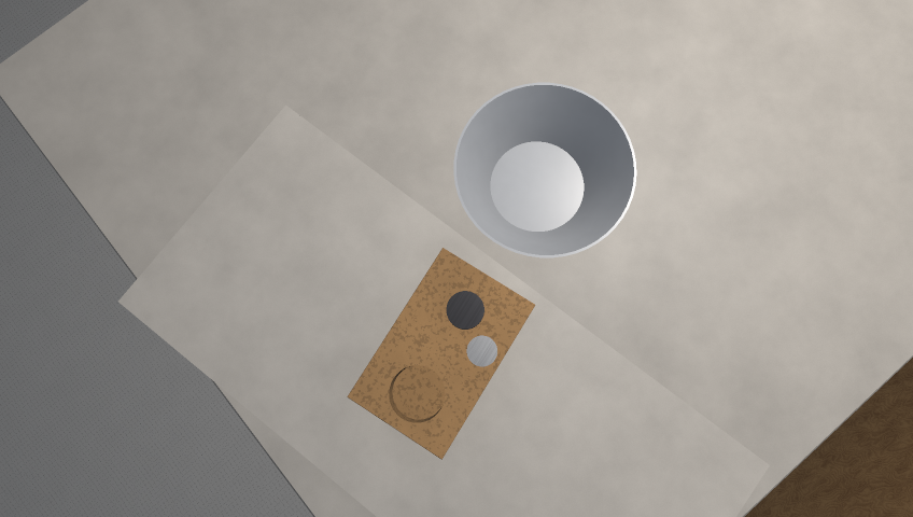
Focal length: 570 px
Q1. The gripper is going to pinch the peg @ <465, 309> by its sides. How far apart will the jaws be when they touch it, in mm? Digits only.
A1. 32

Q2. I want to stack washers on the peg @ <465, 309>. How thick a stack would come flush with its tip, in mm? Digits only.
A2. 11

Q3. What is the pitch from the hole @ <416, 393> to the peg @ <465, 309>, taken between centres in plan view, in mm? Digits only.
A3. 80

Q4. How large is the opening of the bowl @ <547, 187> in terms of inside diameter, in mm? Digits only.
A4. 147

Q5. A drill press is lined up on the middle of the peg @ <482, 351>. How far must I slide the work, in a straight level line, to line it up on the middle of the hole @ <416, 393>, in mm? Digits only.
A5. 65

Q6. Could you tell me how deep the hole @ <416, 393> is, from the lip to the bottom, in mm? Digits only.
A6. 24

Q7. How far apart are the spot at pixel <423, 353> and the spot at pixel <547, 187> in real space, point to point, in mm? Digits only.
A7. 188

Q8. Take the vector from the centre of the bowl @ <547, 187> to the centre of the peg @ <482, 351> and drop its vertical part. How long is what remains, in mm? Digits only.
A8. 159

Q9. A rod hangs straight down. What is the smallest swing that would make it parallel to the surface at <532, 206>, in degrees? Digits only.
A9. 90

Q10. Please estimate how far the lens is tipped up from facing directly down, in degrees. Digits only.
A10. 10

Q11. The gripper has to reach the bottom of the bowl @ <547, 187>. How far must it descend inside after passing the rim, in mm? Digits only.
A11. 52

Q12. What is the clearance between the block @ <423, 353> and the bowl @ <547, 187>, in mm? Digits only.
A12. 35

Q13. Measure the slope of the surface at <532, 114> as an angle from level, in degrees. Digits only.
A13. 59

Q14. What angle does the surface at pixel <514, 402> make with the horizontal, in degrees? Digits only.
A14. 0

